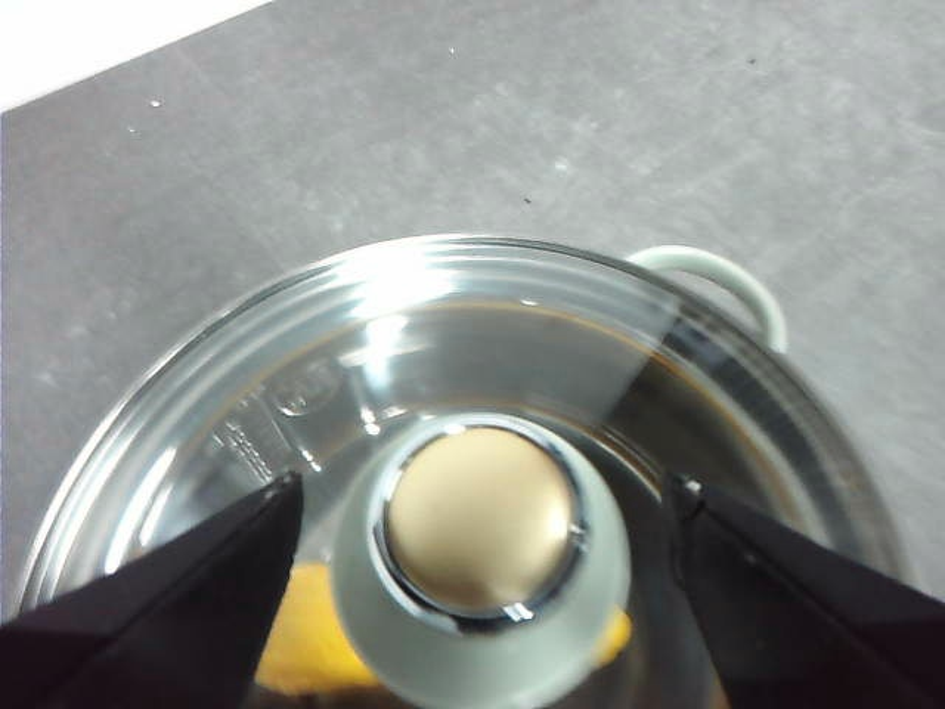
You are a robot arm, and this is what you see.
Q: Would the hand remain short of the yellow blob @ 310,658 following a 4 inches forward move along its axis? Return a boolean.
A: False
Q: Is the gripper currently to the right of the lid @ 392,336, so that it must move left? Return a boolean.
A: True
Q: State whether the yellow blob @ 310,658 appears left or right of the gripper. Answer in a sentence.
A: From the hand's current position, the yellow blob @ 310,658 is to the left.
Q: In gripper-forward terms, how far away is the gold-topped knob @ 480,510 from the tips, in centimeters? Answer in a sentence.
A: Measured along the approach axis, the fingertips are short of the gold-topped knob @ 480,510 by 0.5 centimeters.
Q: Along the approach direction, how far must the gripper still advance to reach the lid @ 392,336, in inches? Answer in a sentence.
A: The lid @ 392,336 lies ahead of the gripper tips, along the gripper axis, by 4.7 inches.
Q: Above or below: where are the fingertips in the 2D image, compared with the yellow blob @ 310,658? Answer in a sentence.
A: In the 2D image, the fingertips are above the yellow blob @ 310,658.
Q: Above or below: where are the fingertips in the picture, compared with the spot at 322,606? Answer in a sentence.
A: In the picture, the fingertips are above the spot at 322,606.
